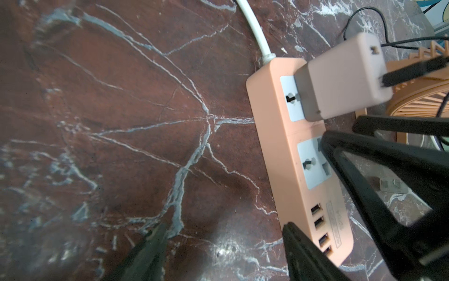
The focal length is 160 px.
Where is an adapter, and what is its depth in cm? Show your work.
Pixel: (339, 83)
Edge pixels: (333, 48), (351, 111)
Apparent size = √((351 - 333)² + (111 - 48)²) = 66 px
True size ≈ 3.9 cm
Distance = focal length × true size / apparent size = 160 × 3.9 / 66 = 9.5 cm
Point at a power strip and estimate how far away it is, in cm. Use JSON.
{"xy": [304, 183], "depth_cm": 11.6}
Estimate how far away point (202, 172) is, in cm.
11.5
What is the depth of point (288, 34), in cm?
17.9
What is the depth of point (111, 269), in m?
0.09
